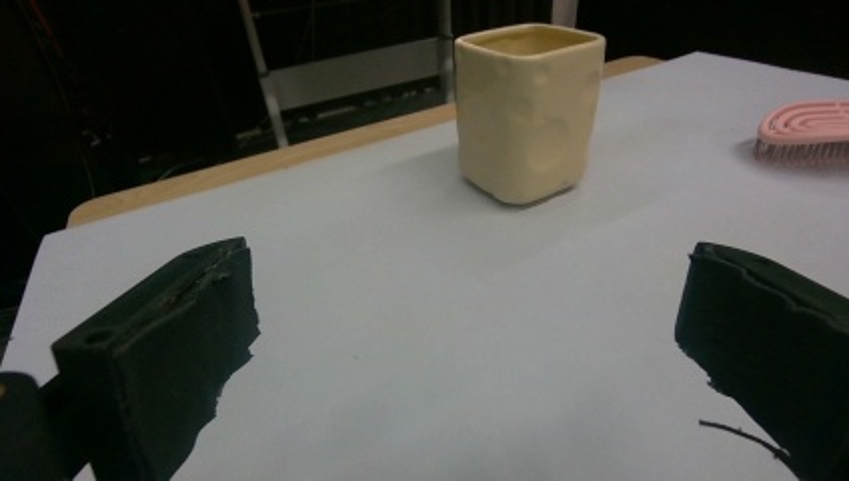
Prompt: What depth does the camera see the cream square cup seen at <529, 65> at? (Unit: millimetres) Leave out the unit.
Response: 263

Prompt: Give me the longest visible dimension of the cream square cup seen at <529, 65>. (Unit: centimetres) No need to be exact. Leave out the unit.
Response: 14

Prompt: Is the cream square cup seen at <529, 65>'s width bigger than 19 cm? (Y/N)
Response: N

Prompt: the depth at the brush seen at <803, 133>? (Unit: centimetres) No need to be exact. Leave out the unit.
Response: 34

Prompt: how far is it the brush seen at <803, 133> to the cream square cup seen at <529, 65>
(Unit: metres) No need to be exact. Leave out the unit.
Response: 0.24

